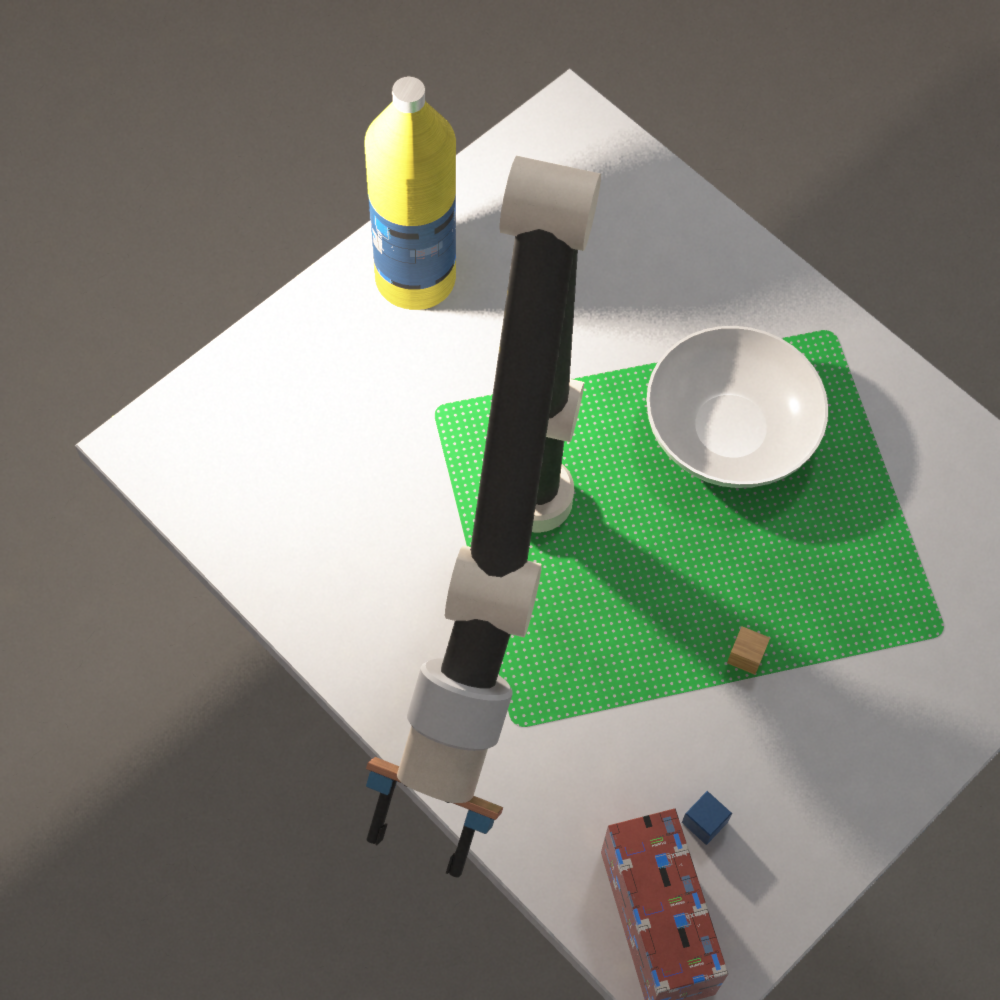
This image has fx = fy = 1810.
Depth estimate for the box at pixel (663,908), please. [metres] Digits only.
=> 1.57
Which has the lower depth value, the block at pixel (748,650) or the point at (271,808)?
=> block at pixel (748,650)
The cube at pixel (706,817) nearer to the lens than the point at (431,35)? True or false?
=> true
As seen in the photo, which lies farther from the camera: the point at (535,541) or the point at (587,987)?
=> point at (587,987)
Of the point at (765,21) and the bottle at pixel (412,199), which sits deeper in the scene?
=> point at (765,21)
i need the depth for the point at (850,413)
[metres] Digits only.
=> 1.90
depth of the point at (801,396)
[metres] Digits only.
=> 1.88
